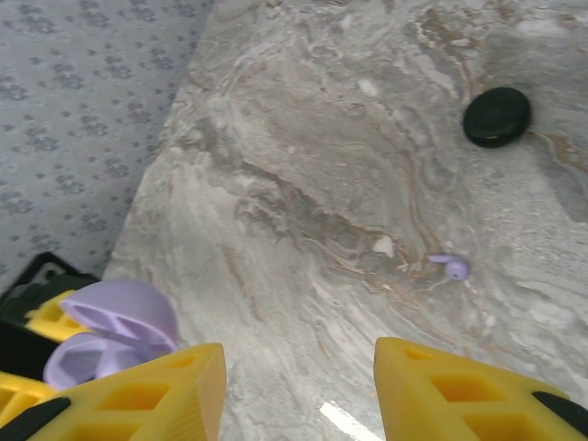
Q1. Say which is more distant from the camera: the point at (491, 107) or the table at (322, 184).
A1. The table at (322, 184).

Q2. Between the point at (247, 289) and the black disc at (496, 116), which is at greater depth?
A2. The point at (247, 289).

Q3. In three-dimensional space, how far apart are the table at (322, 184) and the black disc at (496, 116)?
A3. About 179 millimetres.

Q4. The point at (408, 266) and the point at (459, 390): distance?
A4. About 246 millimetres.

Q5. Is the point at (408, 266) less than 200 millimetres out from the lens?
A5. No.

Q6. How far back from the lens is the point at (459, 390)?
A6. About 72 millimetres.

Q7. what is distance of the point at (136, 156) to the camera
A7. About 720 millimetres.

